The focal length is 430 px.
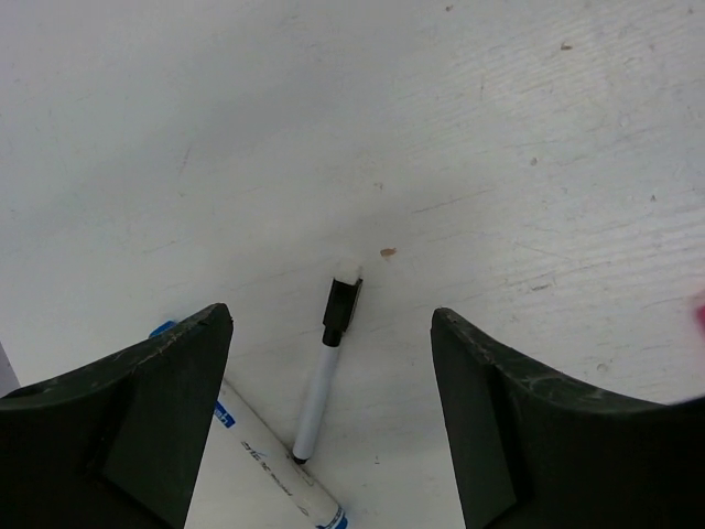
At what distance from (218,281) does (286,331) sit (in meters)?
0.043

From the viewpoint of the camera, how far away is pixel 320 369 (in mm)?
216

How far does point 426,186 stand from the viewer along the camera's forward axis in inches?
7.34

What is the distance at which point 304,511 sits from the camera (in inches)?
8.77

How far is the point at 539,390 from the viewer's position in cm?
7.7

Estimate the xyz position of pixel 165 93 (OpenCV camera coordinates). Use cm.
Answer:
(-8.5, -8.4, 20.6)

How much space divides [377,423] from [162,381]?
0.141 m

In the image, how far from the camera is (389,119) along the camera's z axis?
184 mm

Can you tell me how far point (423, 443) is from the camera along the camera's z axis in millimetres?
213

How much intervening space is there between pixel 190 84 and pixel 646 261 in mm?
213

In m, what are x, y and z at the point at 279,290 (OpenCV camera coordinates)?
(-0.032, 0.011, 0.213)

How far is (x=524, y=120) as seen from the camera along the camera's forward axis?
0.172 meters

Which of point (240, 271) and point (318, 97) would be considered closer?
point (318, 97)

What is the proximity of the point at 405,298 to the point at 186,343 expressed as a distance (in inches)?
4.35

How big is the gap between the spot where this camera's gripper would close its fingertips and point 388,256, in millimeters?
58

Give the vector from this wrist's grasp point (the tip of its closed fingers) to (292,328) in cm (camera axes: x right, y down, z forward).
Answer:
(-2.0, 1.3, 6.7)

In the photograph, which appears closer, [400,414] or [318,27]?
[318,27]

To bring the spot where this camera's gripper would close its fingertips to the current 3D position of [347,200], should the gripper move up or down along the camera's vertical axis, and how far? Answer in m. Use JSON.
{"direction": "up", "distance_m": 0.048}

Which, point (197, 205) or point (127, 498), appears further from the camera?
point (197, 205)

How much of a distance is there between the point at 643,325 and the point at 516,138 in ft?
0.309

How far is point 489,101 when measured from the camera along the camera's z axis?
0.570 ft

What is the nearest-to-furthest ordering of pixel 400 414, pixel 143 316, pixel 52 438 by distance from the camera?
1. pixel 52 438
2. pixel 400 414
3. pixel 143 316

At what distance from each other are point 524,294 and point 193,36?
0.189 meters

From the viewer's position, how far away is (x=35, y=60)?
0.715 feet

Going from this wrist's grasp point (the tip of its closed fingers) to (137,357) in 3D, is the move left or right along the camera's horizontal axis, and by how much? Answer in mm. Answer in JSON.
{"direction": "left", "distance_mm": 42}

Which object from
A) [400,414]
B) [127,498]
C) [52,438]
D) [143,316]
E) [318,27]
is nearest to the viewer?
[52,438]

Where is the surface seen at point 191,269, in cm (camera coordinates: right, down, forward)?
(-7.9, 0.0, 22.3)
